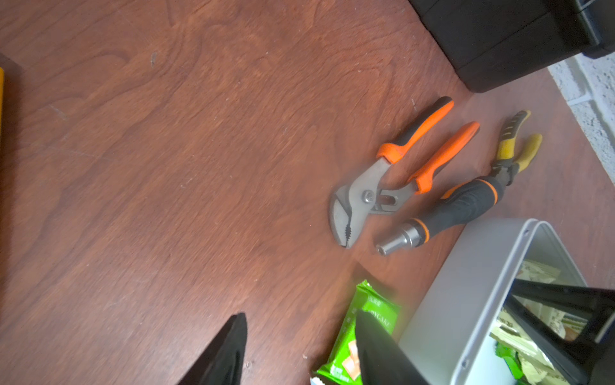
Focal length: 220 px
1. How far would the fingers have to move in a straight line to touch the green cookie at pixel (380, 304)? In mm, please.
110 millimeters.
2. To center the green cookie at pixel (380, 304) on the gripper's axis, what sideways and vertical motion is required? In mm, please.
63 millimeters right; 67 millimeters down.
